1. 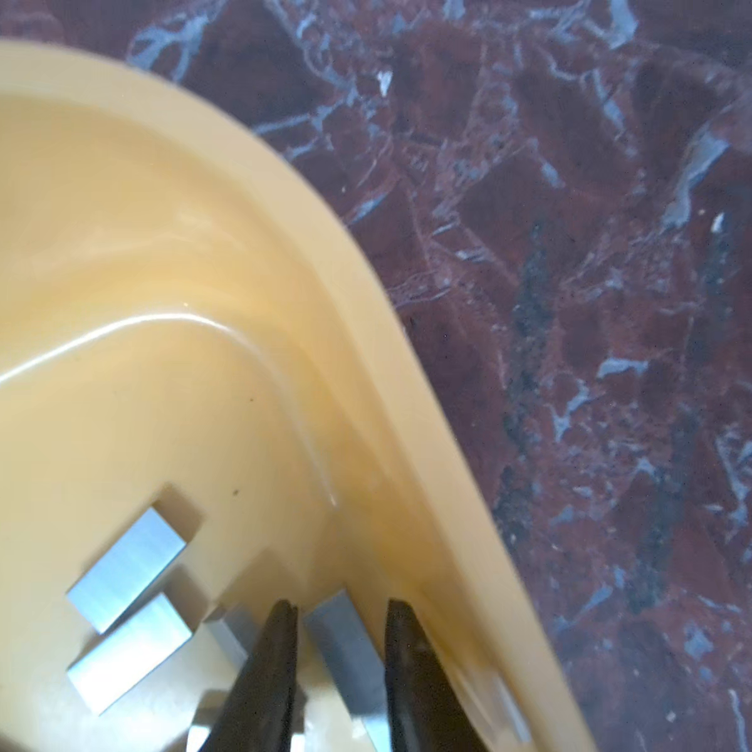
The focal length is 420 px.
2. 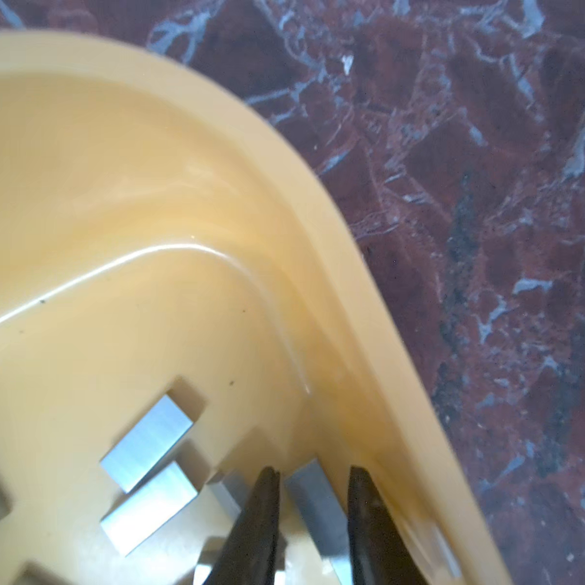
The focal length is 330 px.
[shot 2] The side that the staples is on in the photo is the left.
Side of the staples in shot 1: left.
